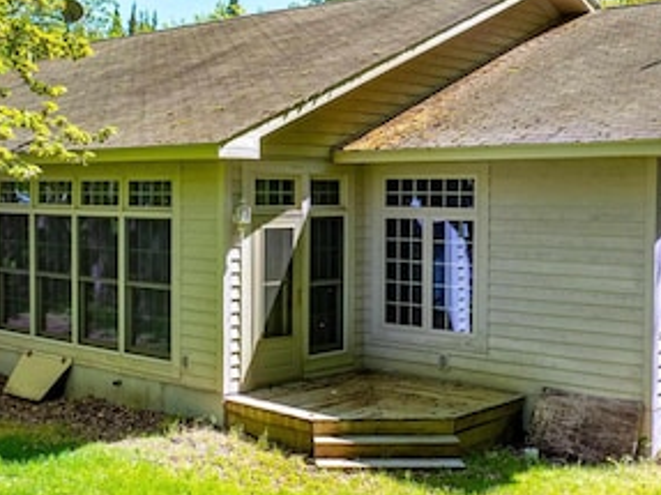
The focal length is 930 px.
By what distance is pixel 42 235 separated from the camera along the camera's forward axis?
10.8 m

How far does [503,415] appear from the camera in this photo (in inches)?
339

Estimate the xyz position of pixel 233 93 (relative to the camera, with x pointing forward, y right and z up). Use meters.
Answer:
(9.81, -1.03, 1.64)

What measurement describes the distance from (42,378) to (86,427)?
64.9 inches

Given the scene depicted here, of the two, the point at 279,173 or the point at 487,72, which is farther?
the point at 487,72

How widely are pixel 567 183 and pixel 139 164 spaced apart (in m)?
4.28

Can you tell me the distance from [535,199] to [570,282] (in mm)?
857

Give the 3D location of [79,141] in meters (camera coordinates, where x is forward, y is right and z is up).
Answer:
(9.03, -2.45, 1.03)

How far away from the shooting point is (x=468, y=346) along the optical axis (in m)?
9.28

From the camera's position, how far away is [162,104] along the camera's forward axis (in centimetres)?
1030

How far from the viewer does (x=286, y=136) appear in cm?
920

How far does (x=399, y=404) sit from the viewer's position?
8634 mm

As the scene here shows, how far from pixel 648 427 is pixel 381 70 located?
4374 millimetres

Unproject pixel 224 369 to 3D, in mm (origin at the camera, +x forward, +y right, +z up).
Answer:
(8853, -1008, -1159)

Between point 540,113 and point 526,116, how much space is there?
0.13 meters

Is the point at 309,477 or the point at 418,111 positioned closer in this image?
the point at 309,477

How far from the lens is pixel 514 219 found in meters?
8.95

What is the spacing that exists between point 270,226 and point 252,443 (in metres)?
2.11

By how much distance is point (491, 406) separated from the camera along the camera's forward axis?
848 centimetres

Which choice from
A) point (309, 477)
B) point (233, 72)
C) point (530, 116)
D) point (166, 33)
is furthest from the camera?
point (166, 33)

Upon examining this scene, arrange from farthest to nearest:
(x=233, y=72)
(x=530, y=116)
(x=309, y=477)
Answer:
1. (x=233, y=72)
2. (x=530, y=116)
3. (x=309, y=477)

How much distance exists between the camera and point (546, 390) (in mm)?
8696

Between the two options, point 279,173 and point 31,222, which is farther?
point 31,222
